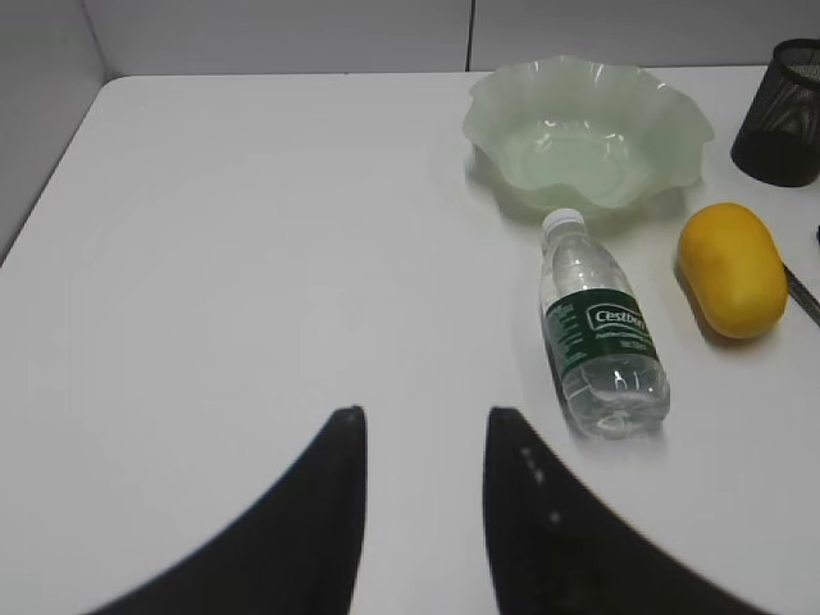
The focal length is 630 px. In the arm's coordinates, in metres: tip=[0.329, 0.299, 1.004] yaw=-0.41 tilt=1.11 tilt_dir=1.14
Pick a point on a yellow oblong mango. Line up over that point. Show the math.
Yellow oblong mango: pixel (730, 269)
Spot straight below the gripper: below the picture
Error right in the picture ≈ 0.220 m
Error up in the picture ≈ 0.244 m
Picture right, in the arm's axes = (cos(yaw), sin(yaw)) = (cos(-0.41), sin(-0.41)) = (0.917, -0.399)
Picture up, in the arm's axes = (-sin(yaw), cos(yaw)) = (0.399, 0.917)
Move = error right × picture right + error up × picture up = 0.220 × (0.917, -0.399) + 0.244 × (0.399, 0.917) = (0.299, 0.136) m
Goal = tip + move = (0.329, 0.299) + (0.299, 0.136) = (0.628, 0.435) m
Length of the move = √(0.299² + 0.136²) = 0.328 m
Lined up before moving (within 0.02 m)? 0.328 ≥ 0.02, so no
